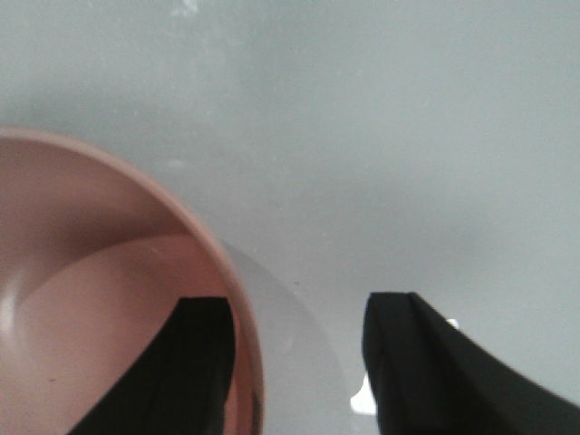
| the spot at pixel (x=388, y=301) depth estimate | 10.4cm |
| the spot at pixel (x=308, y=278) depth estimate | 16.7cm |
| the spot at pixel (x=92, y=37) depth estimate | 16.6cm |
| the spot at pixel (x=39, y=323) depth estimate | 16.5cm |
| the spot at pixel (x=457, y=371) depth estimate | 7.7cm |
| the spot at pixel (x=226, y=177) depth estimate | 16.6cm |
